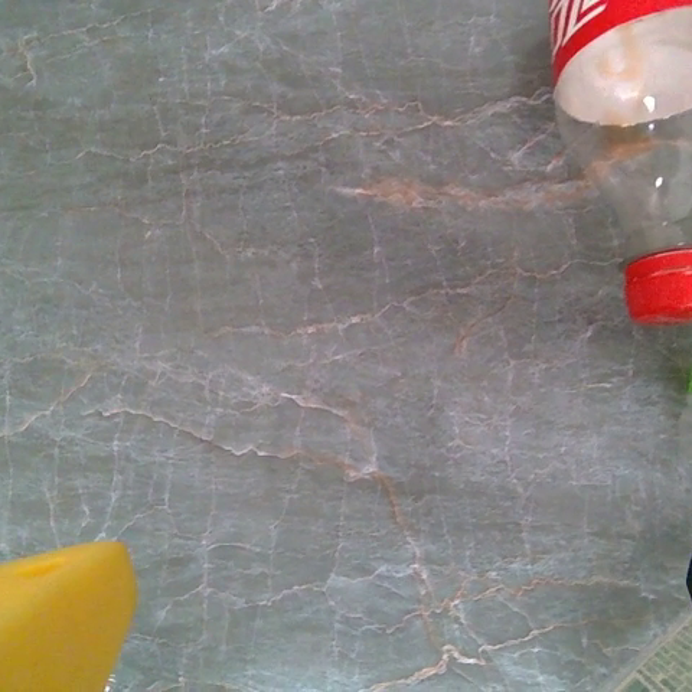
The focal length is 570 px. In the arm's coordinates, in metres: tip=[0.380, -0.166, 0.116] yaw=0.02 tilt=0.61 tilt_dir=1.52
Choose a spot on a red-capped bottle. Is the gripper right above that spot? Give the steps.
Red-capped bottle: pixel (661, 90)
Going straight down, the gripper lands at: (398, 495)
Error right in the image ≈ 0.079 m
Error up in the image ≈ 0.121 m
Image right, in the arm's axes = (cos(yaw), sin(yaw)) = (cos(0.02), sin(0.02)) = (1.000, 0.020)
Image up, in the arm's axes = (-sin(yaw), cos(yaw)) = (-0.020, 1.000)
Move = error right × image right + error up × image up = 0.079 × (1.000, 0.020) + 0.121 × (-0.020, 1.000) = (0.077, 0.123) m
Target = tip + move = (0.380, -0.166) + (0.077, 0.123) = (0.457, -0.043) m
Distance to move = √(0.077² + 0.123²) = 0.145 m
Lined up (within 0.02 m)? 0.145 ≥ 0.02, so no
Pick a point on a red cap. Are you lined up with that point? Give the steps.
Red cap: pixel (684, 284)
Going straight down, the gripper lands at: (398, 495)
Error right in the image ≈ 0.082 m
Error up in the image ≈ 0.061 m
Image right, in the arm's axes = (cos(yaw), sin(yaw)) = (cos(0.02), sin(0.02)) = (1.000, 0.020)
Image up, in the arm's axes = (-sin(yaw), cos(yaw)) = (-0.020, 1.000)
Move = error right × image right + error up × image up = 0.082 × (1.000, 0.020) + 0.061 × (-0.020, 1.000) = (0.081, 0.063) m
Target = tip + move = (0.380, -0.166) + (0.081, 0.063) = (0.461, -0.103) m
Distance to move = √(0.081² + 0.063²) = 0.103 m
Lined up (within 0.02 m)? 0.103 ≥ 0.02, so no
